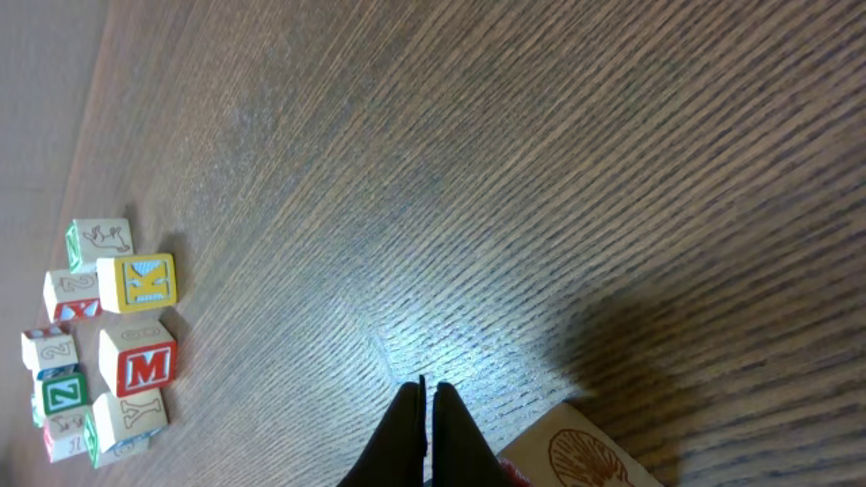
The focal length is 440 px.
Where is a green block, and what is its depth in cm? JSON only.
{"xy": [64, 387], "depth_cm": 38.6}
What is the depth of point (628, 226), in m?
0.094
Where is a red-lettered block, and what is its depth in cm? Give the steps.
Position in the image: (137, 344)
Edge pixels: (99, 365), (176, 350)
Size in pixels = √((176 - 99)² + (365 - 350)²) = 78 px
Physical size ≈ 4.3 cm
Distance from the camera = focal length × physical size / size in pixels = 440 × 4.3 / 78 = 24.3 cm
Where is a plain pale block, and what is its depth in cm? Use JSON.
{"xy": [98, 237], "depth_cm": 27.9}
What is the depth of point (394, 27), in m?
0.133
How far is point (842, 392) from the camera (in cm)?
7.4
